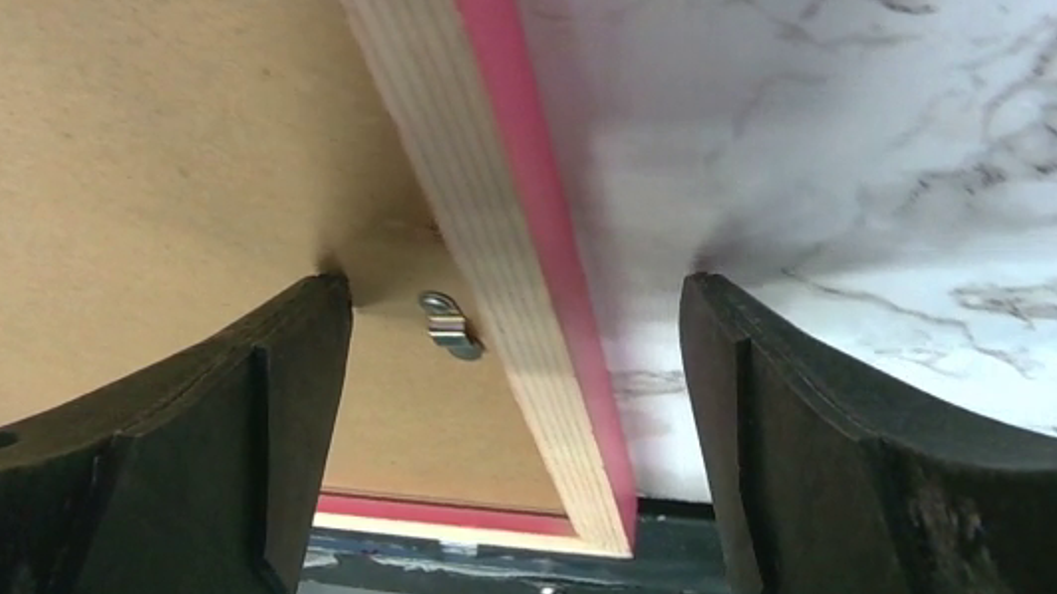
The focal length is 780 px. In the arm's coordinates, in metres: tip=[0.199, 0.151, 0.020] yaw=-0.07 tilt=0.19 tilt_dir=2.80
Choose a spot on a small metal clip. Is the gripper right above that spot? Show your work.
Small metal clip: at (446, 320)
Going straight down, the gripper lands at: (514, 294)
Error right in the picture ≈ -0.015 m
Error up in the picture ≈ -0.013 m
Picture right, in the arm's axes = (cos(yaw), sin(yaw)) = (cos(-0.07), sin(-0.07)) = (0.998, -0.070)
Picture up, in the arm's axes = (-sin(yaw), cos(yaw)) = (0.070, 0.998)
Move = error right · picture right + error up · picture up = -0.015 · (0.998, -0.070) + (-0.013) · (0.070, 0.998) = (-0.016, -0.012) m
Target = tip + move = (0.199, 0.151) + (-0.016, -0.012) = (0.183, 0.139) m
Length of the move = √((-0.016)² + (-0.012)²) = 0.02000 m
Lined up (within 0.02 m)? 0.02000 ≥ 0.02, so no
